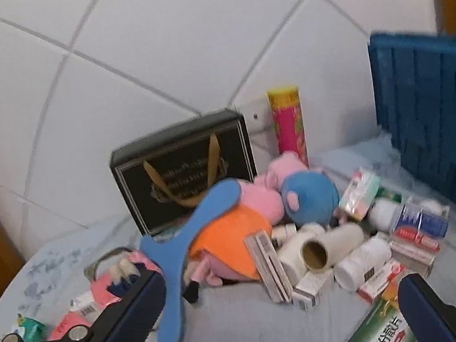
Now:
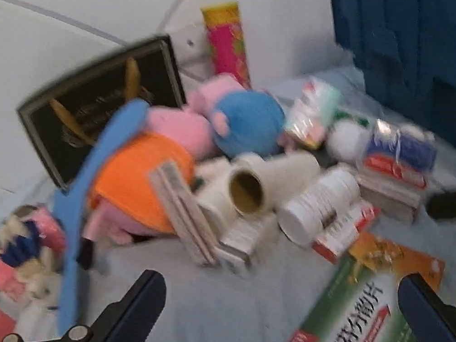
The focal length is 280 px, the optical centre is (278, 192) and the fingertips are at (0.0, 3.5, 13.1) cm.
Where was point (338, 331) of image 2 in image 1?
out of view
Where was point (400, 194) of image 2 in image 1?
[419, 255]
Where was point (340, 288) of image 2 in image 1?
[374, 319]
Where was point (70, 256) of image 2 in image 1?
[171, 291]
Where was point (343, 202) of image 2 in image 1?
[380, 262]
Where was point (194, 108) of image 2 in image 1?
[270, 185]
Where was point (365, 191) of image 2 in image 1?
[395, 253]
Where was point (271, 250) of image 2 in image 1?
[329, 293]
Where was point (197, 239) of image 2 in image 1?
[279, 285]
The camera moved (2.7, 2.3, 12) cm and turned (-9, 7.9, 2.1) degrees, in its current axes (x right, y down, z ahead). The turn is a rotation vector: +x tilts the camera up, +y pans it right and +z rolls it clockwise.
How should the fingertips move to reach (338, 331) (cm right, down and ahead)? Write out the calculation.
Same point in image 1: out of view, so can't triangulate
Estimated depth ≈ 17.7 cm
Right of the camera ≈ 4.3 cm
Down from the camera ≈ 9.8 cm
From the fingertips = (right, down, depth) − fingertips = (4.3, 9.8, 17.7) − (0.0, 3.5, 13.1) = (4.3, 6.3, 4.6) cm
Would closing now pinch that exact spot? no
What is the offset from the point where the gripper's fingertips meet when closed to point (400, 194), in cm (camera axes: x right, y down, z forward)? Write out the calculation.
Same point in image 1: (419, 255)
Lens distortion: too large to triangulate
Estimated depth ≈ 25.9 cm
Right of the camera ≈ 12.1 cm
Down from the camera ≈ 0.2 cm
From the fingertips = (right, down, depth) − fingertips = (12.1, 0.2, 25.9) − (0.0, 3.5, 13.1) = (12.1, -3.3, 12.8) cm
Would closing now pinch that exact spot? no
